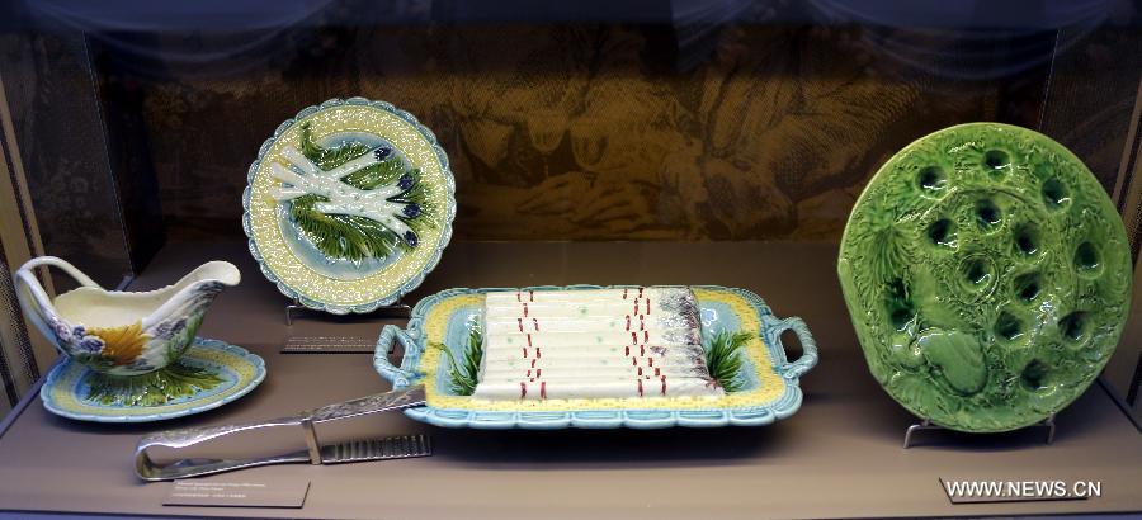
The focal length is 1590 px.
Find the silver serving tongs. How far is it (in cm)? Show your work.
Location: (300, 455)
Opposite edges: (135, 461), (424, 402)
Size in pixels = √((424 - 135)² + (461 - 402)²) = 295 px
Real size ≈ 27.4 cm
Depth = focal length × real size / size in pixels = 1590 × 27.4 / 295 = 147.7 cm
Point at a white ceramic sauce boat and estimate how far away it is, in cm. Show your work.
Location: (121, 317)
Opposite edges: (29, 317), (240, 279)
Size in pixels = √((240 - 29)² + (317 - 279)²) = 214 px
Real size ≈ 20.5 cm
Depth = focal length × real size / size in pixels = 1590 × 20.5 / 214 = 152.3 cm
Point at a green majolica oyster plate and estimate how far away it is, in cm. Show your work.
Location: (985, 278)
Opposite edges: (972, 123), (997, 430)
Size in pixels = √((997 - 972)² + (430 - 123)²) = 308 px
Real size ≈ 28.5 cm
Depth = focal length × real size / size in pixels = 1590 × 28.5 / 308 = 147.1 cm
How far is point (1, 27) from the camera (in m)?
1.588
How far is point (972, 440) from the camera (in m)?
1.510
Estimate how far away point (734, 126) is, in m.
1.853
